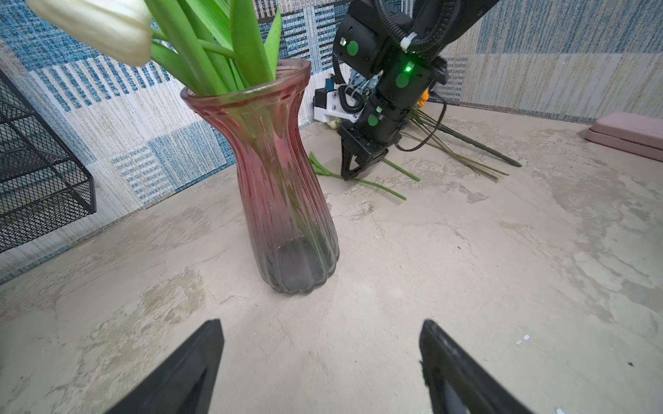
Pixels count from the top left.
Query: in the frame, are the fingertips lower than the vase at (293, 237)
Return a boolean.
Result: True
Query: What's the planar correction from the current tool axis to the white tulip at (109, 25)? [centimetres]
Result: left: 8, up: 10
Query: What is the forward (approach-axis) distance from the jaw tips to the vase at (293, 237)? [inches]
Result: 5
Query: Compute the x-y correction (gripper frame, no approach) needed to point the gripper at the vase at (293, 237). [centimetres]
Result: left: 2, down: 5
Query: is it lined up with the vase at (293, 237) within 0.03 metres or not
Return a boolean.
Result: False
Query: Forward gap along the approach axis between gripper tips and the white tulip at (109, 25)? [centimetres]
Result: 5
